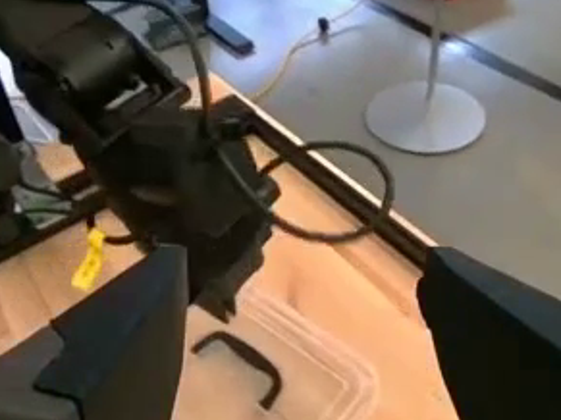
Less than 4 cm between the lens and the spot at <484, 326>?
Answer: no
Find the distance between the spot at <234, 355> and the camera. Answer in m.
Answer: approx. 0.655 m
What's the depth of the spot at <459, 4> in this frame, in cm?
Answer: approx. 267.2 cm
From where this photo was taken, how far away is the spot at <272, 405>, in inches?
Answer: approx. 24.2 in
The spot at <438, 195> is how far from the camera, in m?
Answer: approx. 1.897 m
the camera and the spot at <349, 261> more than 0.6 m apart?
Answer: yes
